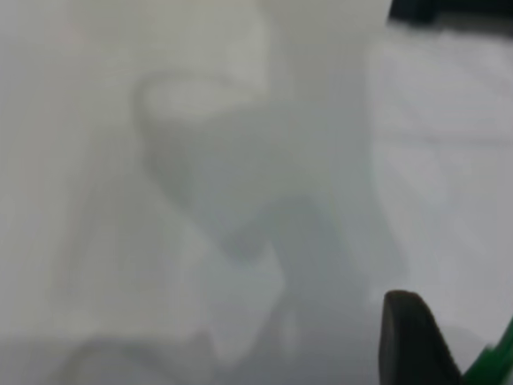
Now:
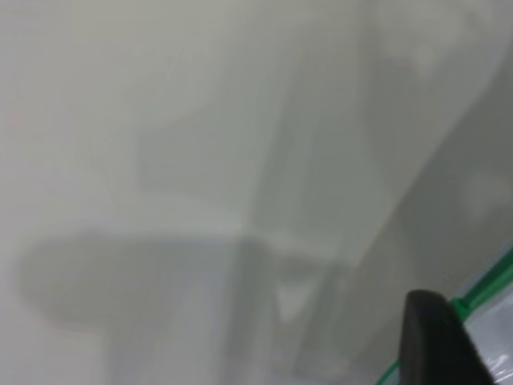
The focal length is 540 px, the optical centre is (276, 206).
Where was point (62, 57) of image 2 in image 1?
out of view
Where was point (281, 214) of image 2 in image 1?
out of view
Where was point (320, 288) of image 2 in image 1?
out of view
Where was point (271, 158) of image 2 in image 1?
out of view
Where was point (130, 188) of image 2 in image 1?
out of view
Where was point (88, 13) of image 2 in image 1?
out of view
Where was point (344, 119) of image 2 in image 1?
out of view
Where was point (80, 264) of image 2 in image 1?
out of view
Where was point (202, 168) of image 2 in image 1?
out of view
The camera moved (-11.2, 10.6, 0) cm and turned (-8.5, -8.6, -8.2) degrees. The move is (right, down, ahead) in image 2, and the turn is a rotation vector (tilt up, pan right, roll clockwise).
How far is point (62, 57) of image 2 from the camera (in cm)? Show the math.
Match in image 1: out of view, so can't triangulate
Depth ≈ 20.5 cm
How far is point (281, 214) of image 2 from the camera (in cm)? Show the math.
Match in image 1: out of view, so can't triangulate
Depth ≈ 22.2 cm
